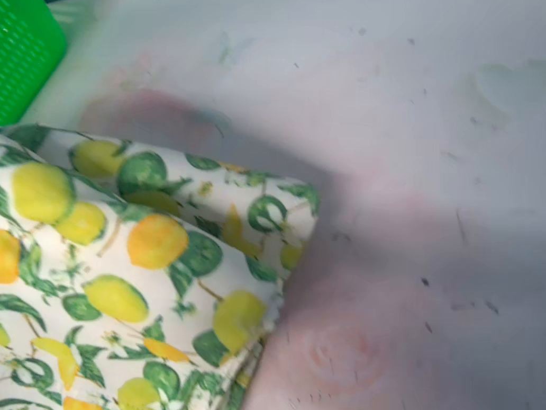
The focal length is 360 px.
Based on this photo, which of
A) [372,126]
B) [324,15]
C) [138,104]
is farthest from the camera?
[138,104]

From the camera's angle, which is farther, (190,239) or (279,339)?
(279,339)

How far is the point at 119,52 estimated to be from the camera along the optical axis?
0.368 meters

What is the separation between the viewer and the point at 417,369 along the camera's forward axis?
17.0 centimetres

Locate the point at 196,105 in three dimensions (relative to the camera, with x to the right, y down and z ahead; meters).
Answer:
(-0.065, -0.075, 0.293)

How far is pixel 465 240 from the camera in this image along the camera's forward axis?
0.190 metres

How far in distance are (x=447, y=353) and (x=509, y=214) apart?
0.225 ft

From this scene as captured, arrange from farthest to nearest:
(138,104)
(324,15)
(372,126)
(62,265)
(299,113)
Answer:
(138,104) → (324,15) → (299,113) → (372,126) → (62,265)

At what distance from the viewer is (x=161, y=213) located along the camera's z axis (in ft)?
0.431

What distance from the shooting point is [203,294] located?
0.130m

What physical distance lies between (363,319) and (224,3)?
0.289 m

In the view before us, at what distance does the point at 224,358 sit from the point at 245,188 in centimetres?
7.0

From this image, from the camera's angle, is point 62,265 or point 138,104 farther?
point 138,104

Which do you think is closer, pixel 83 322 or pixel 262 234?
pixel 83 322

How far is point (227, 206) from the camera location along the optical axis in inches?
6.37

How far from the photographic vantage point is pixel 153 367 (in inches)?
5.68

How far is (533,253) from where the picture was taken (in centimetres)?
18.0

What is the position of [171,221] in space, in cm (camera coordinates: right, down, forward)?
(-3.9, 0.6, 13.1)

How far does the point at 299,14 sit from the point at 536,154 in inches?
7.35

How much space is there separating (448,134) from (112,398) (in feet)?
0.708

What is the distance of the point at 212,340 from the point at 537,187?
0.544ft

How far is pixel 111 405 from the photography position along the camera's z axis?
0.494 ft

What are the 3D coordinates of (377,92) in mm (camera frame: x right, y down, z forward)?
(62, -64, 244)
